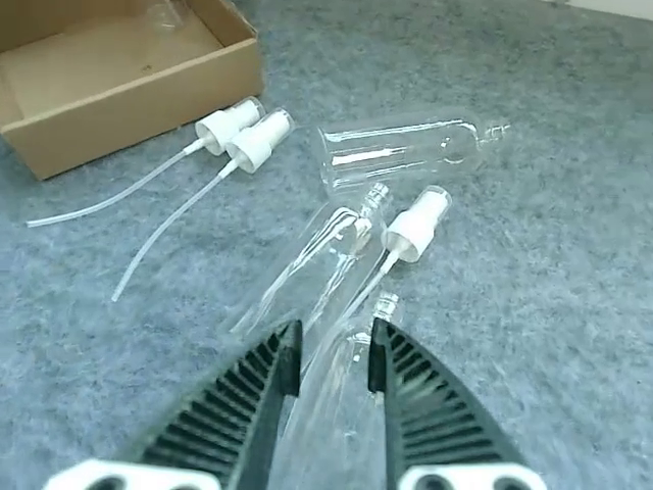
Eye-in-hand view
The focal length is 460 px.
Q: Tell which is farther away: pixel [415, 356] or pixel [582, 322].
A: Pixel [582, 322].
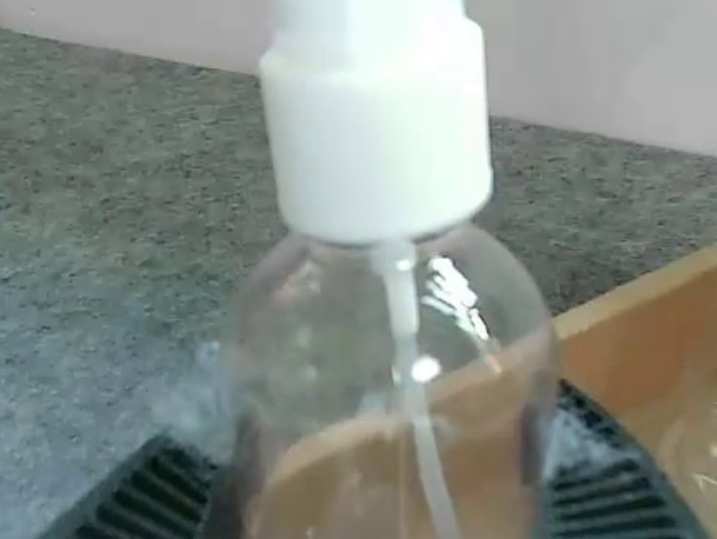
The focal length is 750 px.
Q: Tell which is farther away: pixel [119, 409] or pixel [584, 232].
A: Pixel [584, 232].
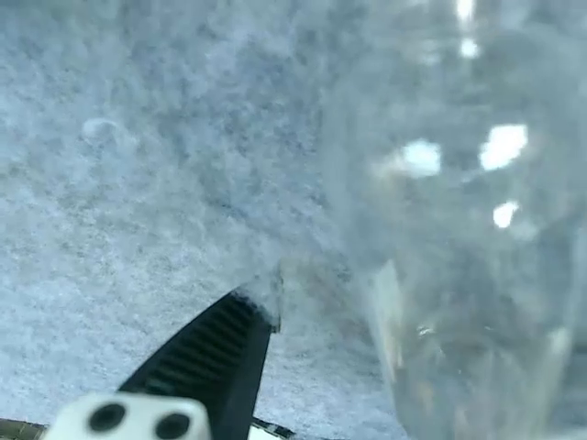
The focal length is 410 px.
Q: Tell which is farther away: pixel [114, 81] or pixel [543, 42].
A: Pixel [114, 81].
